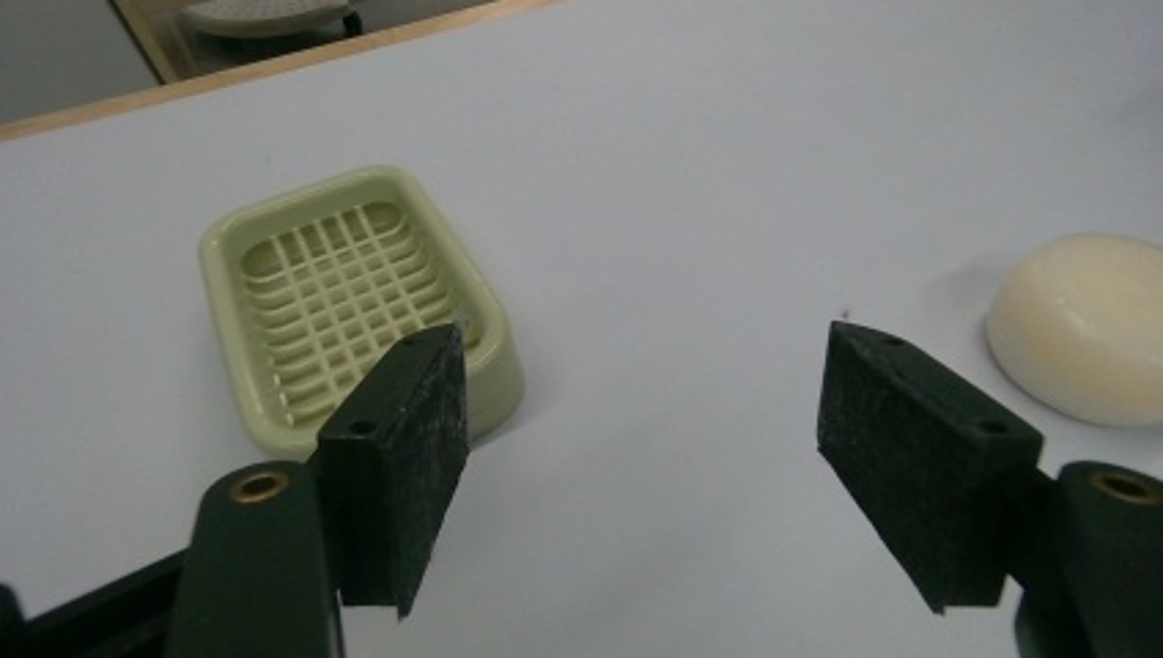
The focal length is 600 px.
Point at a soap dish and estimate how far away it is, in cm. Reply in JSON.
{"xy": [308, 259], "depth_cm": 23.0}
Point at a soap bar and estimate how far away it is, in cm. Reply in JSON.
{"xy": [1082, 327], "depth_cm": 18.7}
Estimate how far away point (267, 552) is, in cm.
5.7
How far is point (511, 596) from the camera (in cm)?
16.9
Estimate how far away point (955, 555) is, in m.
0.071
